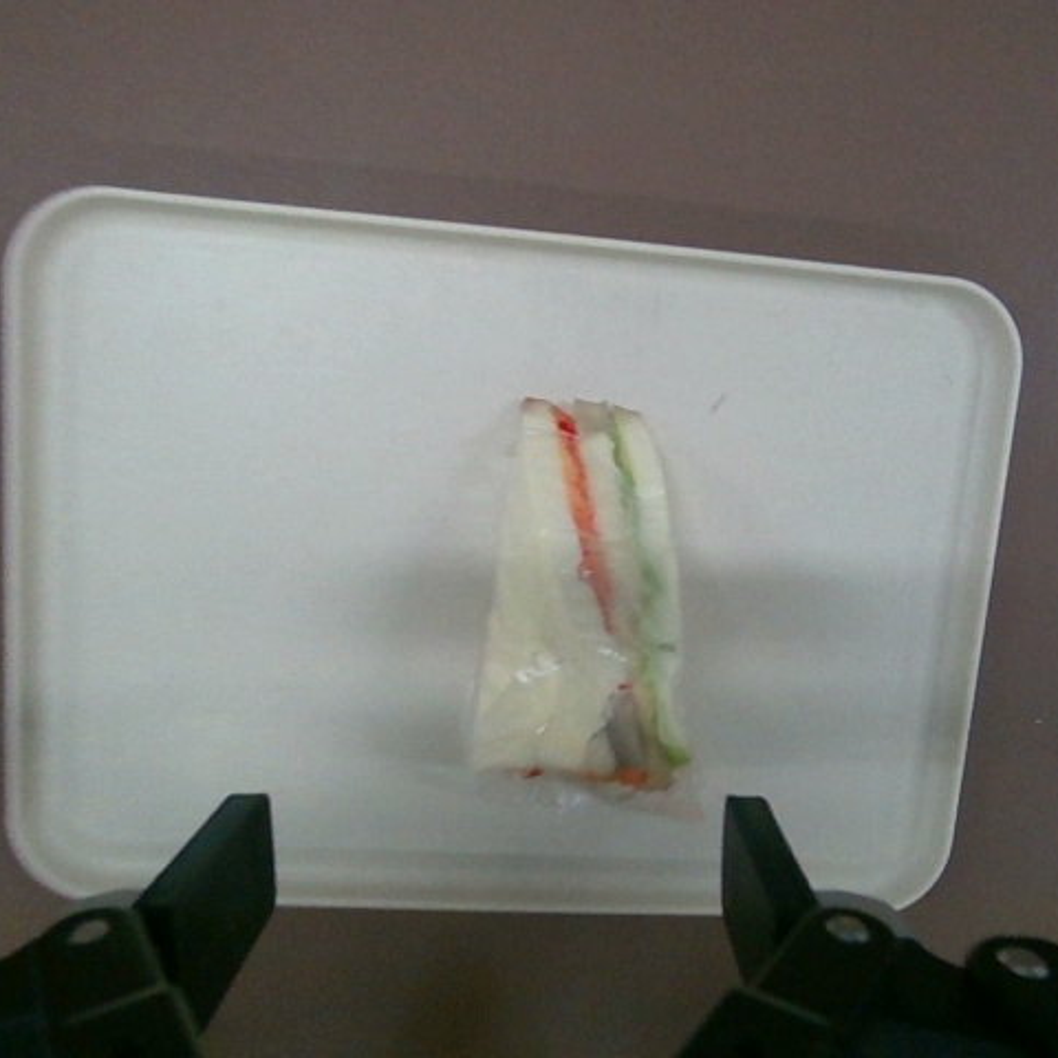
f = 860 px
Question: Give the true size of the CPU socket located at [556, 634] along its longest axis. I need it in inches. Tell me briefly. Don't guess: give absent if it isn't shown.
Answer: absent

